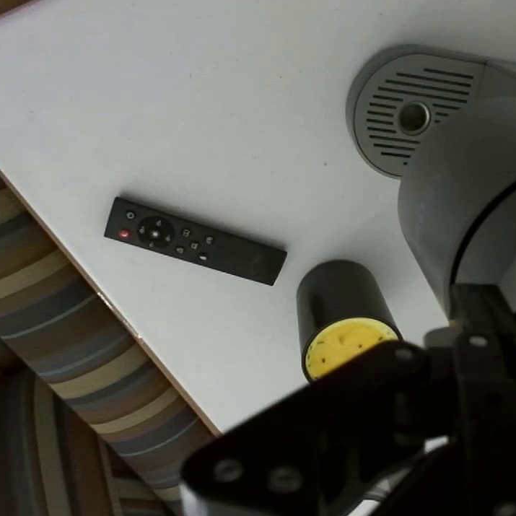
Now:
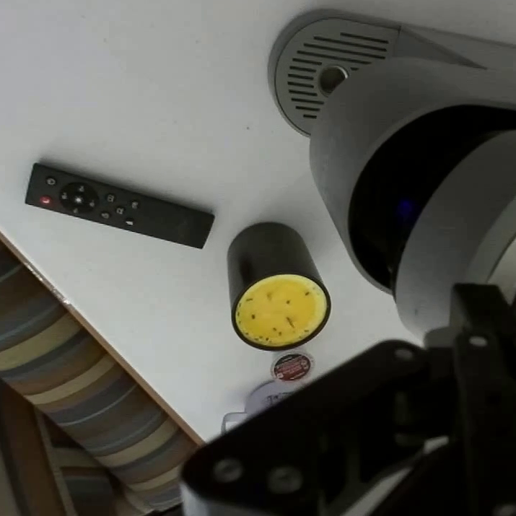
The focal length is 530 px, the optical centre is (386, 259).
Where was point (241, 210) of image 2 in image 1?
[314, 247]
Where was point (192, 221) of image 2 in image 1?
[264, 258]
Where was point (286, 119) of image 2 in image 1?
[363, 157]
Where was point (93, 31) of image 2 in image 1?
[180, 67]
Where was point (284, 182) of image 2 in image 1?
[358, 219]
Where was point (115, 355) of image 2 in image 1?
[180, 389]
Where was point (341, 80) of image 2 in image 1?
[424, 117]
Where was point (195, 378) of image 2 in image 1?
hidden
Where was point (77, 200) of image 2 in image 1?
[154, 234]
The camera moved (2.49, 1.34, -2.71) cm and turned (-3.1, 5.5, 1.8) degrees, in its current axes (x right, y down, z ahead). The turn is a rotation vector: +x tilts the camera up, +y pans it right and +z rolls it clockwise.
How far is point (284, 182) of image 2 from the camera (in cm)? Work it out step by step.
In image 1: (358, 219)
Lens distortion: small
With the camera's turn undone = (358, 219) rotated by (3.1, -5.5, -1.8) degrees = (305, 191)
Disparity in x = 305 - 284 = 21 px
Pixels from centre = 305 - 386 = -81 px
Depth = (focal length × move right - pixels from centre × move ahead) / disparity = (530 × 2.49 - (-81) × (-2.71)) / 21 = (1319.7 - 219.51) / 21 = 1100.19 / 21 = 52.4 cm
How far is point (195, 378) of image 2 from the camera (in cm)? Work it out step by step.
In image 1: hidden, so can't triangulate
Depth ≈ 62.2 cm
